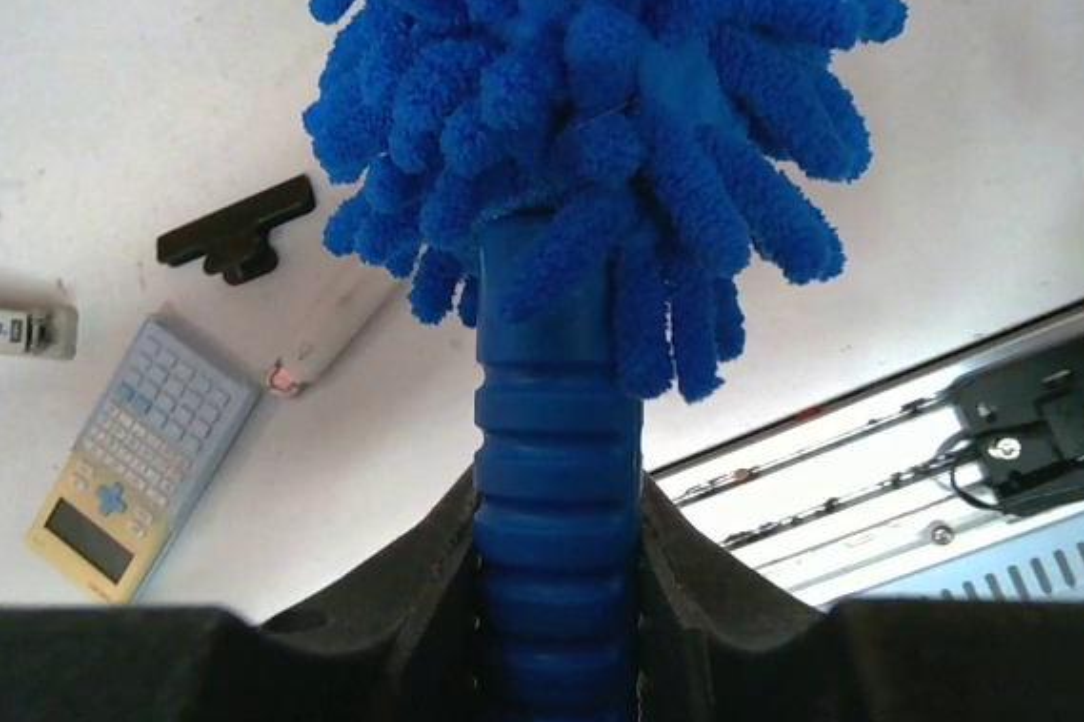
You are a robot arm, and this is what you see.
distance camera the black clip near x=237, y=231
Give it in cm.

41.9

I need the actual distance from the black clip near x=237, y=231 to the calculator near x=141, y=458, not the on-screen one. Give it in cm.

14.1

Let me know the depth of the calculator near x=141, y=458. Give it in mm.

426

